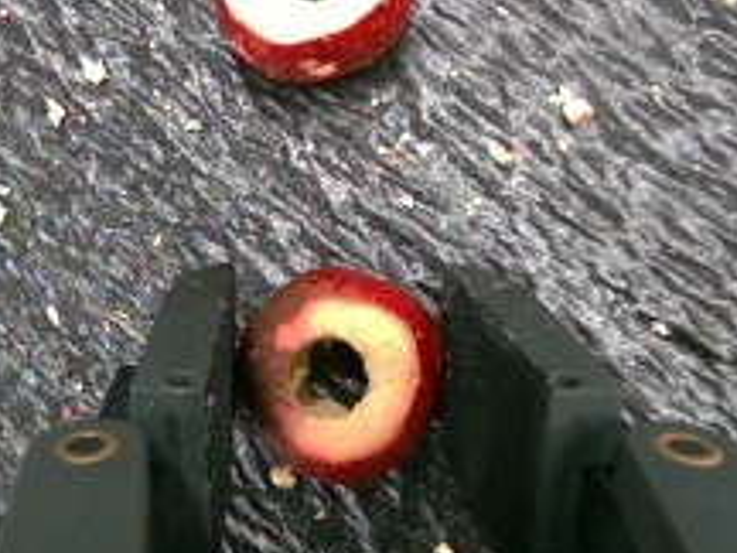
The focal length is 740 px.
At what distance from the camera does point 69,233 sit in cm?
11.8

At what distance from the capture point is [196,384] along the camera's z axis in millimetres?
69

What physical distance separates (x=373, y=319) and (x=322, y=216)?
0.039 metres

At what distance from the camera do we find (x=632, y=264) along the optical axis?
11.2 centimetres

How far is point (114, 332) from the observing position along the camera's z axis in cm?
11.7

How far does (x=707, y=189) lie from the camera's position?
0.364ft

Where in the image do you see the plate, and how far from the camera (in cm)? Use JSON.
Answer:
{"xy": [660, 117], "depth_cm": 11.3}

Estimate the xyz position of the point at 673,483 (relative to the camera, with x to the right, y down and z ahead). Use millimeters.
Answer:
(25, 17, 65)

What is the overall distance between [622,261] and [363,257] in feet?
0.123

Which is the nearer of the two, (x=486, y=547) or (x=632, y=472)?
(x=632, y=472)

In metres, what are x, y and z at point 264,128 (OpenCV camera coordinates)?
(-0.017, -0.024, 0.119)

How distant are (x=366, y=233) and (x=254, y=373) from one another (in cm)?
3.9

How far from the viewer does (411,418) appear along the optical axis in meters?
0.082

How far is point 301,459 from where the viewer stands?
0.083 meters

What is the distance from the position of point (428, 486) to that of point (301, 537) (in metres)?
0.021

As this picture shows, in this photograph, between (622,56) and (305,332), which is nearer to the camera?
(305,332)

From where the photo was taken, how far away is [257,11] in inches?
3.98
